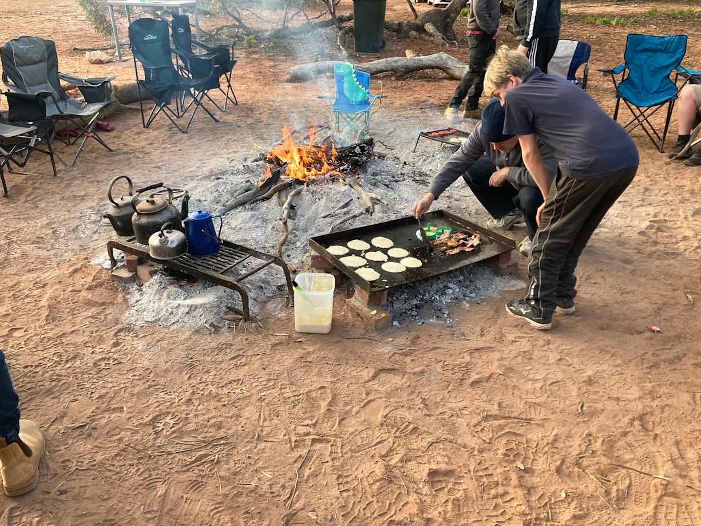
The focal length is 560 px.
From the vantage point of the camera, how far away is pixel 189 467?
2568 mm

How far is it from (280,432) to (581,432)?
150 cm

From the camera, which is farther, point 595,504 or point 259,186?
point 259,186

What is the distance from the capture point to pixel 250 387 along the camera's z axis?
306 cm

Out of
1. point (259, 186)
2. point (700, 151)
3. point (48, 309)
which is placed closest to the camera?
point (48, 309)

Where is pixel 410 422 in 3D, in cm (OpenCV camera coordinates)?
(31, 81, 283)

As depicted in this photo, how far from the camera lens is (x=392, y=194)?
5082 millimetres

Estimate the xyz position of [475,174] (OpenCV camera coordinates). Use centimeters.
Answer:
(100, -71, 447)

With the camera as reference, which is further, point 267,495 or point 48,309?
point 48,309

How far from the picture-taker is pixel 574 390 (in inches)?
120

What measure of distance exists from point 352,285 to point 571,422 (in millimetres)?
1738

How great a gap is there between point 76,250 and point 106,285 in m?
0.70

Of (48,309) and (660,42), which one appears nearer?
(48,309)

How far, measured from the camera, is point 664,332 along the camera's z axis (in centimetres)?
350

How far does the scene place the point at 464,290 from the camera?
392 centimetres

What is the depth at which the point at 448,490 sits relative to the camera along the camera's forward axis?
247 centimetres

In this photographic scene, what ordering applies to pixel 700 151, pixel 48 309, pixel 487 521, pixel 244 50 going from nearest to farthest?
pixel 487 521
pixel 48 309
pixel 700 151
pixel 244 50

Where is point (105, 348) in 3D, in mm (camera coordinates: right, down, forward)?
(-1484, 519, 3354)

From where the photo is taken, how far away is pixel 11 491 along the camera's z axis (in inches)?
94.3

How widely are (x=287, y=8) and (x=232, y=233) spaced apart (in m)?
10.3

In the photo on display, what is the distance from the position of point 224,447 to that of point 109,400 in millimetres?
751

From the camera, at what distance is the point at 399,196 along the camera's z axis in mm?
5078

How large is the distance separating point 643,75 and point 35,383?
23.0 ft
